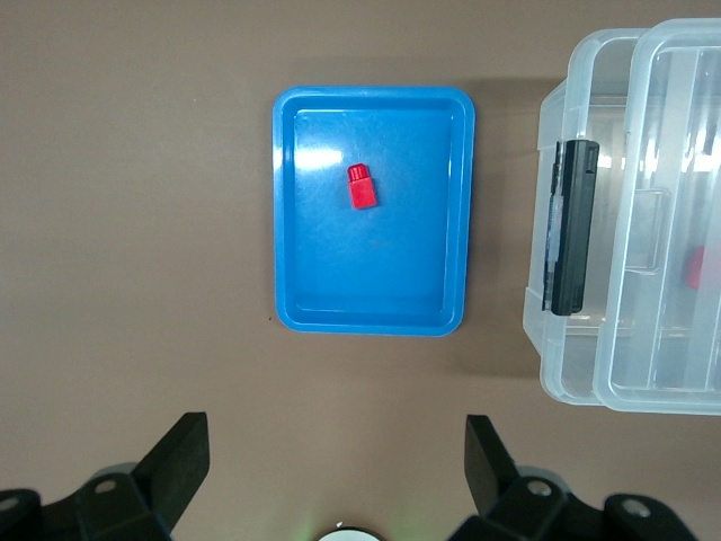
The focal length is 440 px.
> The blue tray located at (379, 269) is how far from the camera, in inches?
25.0
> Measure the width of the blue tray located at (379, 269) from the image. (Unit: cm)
26.5
